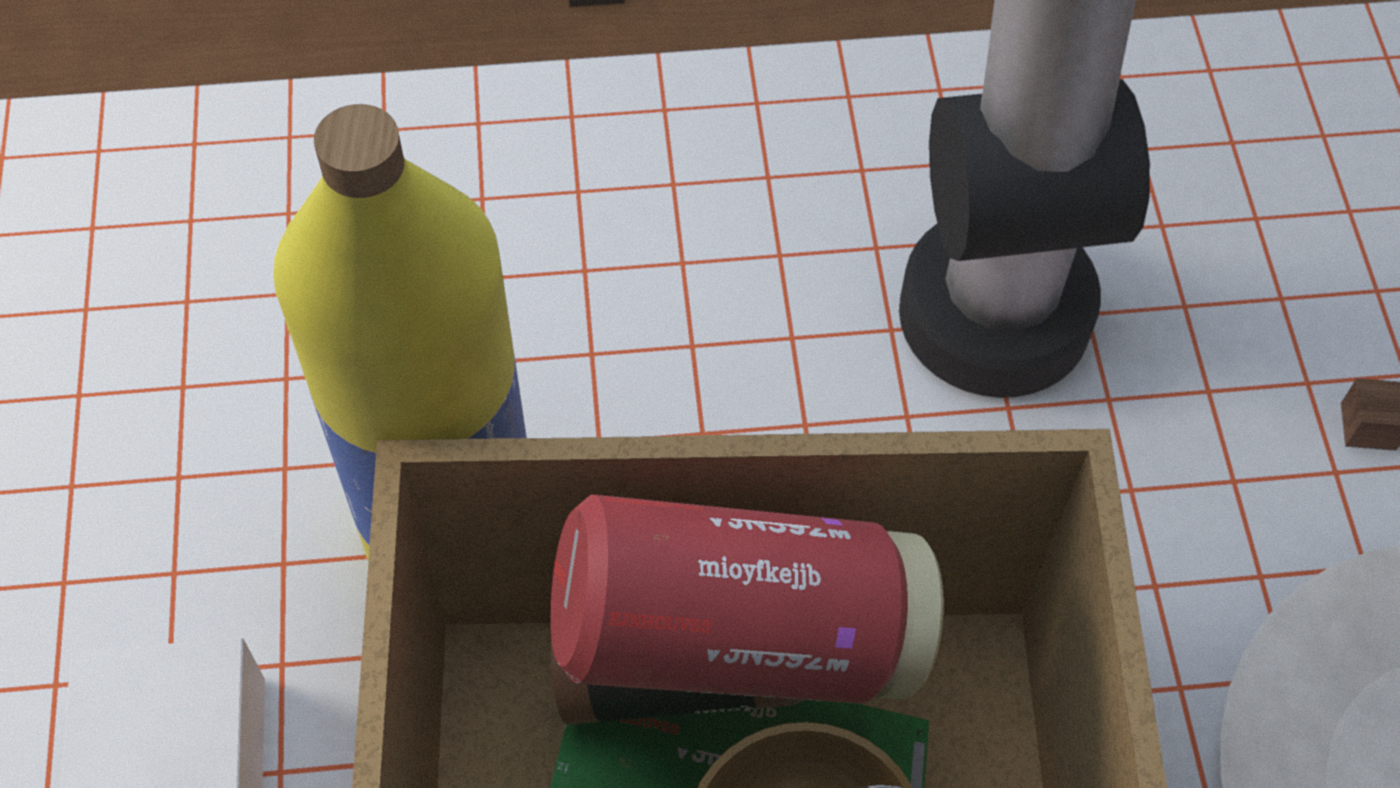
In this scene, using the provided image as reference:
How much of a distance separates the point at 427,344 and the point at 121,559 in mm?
296

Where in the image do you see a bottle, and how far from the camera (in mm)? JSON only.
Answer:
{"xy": [394, 304], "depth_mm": 675}

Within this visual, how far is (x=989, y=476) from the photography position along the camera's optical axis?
2.490 feet

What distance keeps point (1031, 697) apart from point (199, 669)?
1.265 ft

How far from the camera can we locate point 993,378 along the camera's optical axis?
36.62 inches

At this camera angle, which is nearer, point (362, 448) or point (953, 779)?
point (362, 448)

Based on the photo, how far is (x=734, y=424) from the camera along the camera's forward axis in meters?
0.940

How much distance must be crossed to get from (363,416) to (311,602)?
0.632ft

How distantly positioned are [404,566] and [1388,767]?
466 millimetres

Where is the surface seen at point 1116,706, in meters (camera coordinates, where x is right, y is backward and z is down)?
(0.161, -0.703, 0.121)

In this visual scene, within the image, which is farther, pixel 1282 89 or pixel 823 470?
pixel 1282 89

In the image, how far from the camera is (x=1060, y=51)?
77.1cm

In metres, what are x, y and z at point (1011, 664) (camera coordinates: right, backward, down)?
(0.150, -0.872, 0.130)

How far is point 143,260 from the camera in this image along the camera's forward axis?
0.988 metres

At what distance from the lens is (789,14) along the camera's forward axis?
2062mm

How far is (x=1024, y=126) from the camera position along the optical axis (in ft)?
2.650

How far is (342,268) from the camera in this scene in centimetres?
66.8

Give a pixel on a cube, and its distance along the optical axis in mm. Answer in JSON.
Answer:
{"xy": [1372, 414], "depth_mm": 918}

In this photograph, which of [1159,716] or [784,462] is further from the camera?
[1159,716]
